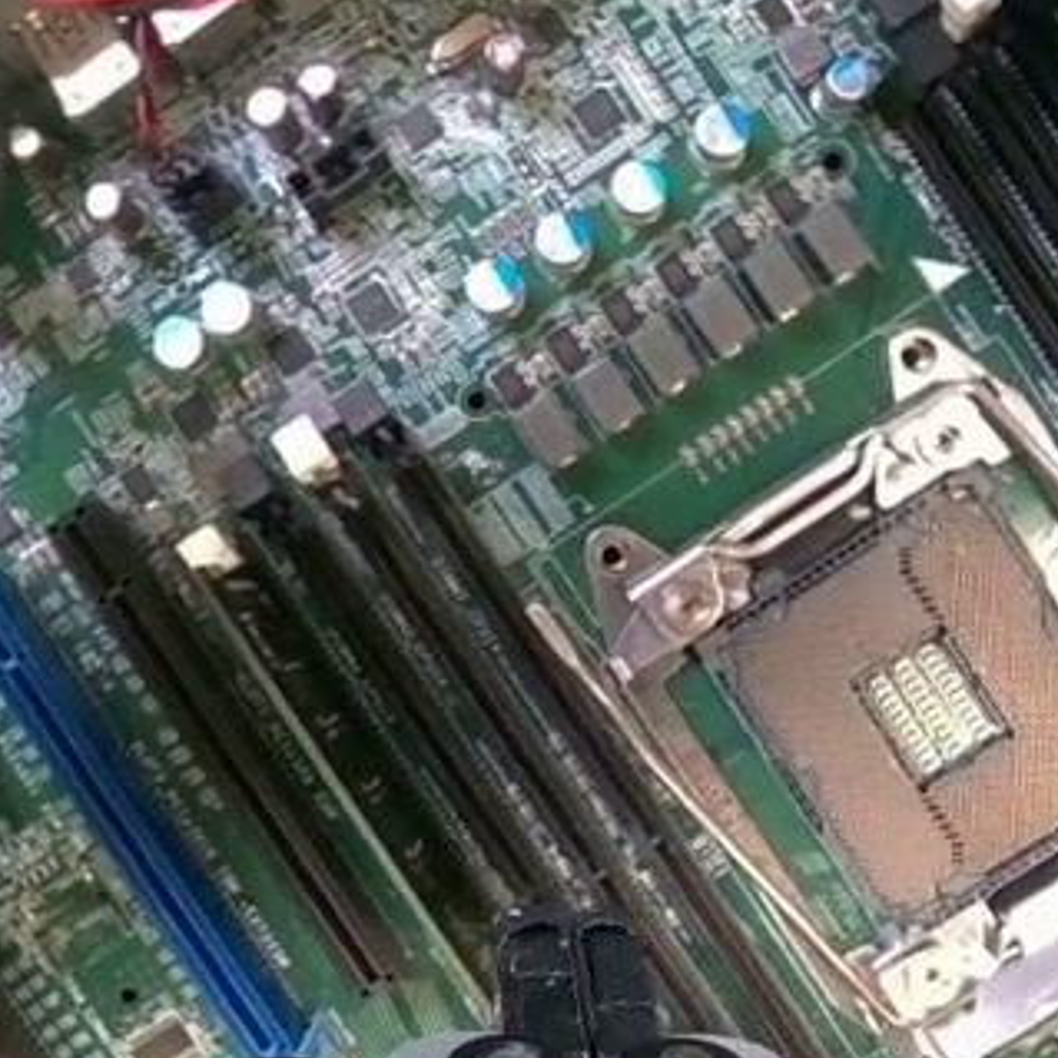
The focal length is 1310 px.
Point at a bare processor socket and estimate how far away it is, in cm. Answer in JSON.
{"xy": [950, 708], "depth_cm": 20.4}
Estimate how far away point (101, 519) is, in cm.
20.4
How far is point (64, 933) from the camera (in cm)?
21.5
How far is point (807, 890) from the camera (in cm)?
20.6
